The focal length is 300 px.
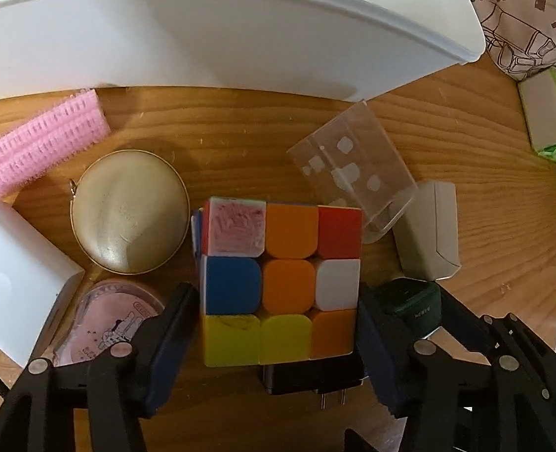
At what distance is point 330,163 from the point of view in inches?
5.48

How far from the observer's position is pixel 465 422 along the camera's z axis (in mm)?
86

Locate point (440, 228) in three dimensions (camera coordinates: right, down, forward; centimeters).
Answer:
(9.5, 0.2, 16.0)

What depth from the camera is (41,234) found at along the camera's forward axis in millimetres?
106

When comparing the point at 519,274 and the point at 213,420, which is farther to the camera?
the point at 519,274

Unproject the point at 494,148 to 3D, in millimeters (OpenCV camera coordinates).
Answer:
(204, -70, 226)

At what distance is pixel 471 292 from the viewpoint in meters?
0.207

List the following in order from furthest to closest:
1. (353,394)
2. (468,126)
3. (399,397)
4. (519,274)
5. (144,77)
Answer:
1. (519,274)
2. (468,126)
3. (353,394)
4. (144,77)
5. (399,397)

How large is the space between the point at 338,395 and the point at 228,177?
144 millimetres

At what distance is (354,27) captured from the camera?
0.084m

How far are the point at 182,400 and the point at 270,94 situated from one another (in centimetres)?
17.0

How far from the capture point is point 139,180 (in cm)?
11.7

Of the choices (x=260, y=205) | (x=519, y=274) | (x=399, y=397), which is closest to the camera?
(x=399, y=397)

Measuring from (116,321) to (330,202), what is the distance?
4.61 inches

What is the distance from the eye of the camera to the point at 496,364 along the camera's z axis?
0.065 meters

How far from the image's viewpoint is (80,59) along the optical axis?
3.47 inches

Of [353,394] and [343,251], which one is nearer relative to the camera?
[343,251]

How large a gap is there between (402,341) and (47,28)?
0.497ft

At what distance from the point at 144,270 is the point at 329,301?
0.250ft

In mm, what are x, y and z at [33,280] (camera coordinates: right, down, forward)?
(-95, 23, 89)

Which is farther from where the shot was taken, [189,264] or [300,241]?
[189,264]

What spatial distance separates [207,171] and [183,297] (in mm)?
65

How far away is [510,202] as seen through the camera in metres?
0.233
